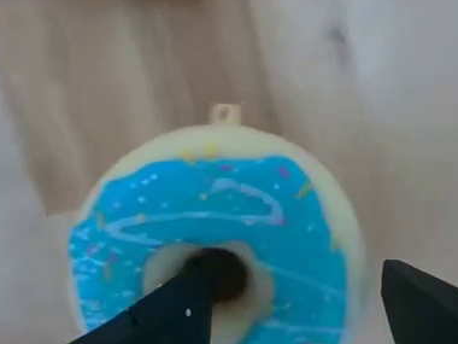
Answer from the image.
Hey, is the blue-iced donut located at (x=238, y=217) within 5 centimeters of your fingertips right now?
a) Yes
b) No
a) Yes
